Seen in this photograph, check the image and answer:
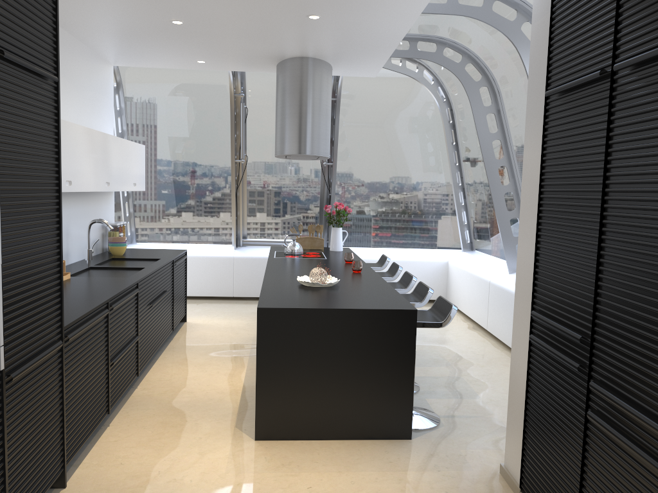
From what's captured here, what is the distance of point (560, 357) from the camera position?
99.4 inches

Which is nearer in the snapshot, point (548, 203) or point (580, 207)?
point (580, 207)

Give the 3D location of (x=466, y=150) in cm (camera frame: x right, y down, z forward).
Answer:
(188, -131, 776)

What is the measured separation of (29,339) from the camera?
99.7 inches

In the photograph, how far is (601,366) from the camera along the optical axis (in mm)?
2253

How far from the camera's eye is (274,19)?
4439 millimetres

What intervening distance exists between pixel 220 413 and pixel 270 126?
15.7ft

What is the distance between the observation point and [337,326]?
3569mm

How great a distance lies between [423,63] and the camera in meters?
7.17

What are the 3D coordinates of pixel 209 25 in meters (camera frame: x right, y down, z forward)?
(-0.98, -1.81, 4.67)

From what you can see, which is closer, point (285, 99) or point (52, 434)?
point (52, 434)

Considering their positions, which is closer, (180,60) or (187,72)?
(180,60)

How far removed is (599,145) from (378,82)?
5604 millimetres

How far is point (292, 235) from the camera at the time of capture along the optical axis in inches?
257

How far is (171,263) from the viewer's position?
19.0 ft

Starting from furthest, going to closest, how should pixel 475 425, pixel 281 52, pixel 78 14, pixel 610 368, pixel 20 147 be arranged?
pixel 281 52 → pixel 78 14 → pixel 475 425 → pixel 20 147 → pixel 610 368

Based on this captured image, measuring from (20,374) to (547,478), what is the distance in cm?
241

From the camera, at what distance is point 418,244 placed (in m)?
8.66

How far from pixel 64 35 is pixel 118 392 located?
3.12 meters

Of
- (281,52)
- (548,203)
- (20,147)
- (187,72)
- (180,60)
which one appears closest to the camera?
(20,147)

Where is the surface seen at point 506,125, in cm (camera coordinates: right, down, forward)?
(193, -132, 620)

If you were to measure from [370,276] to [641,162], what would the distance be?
3081 mm

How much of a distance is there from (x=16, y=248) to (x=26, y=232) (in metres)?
0.12
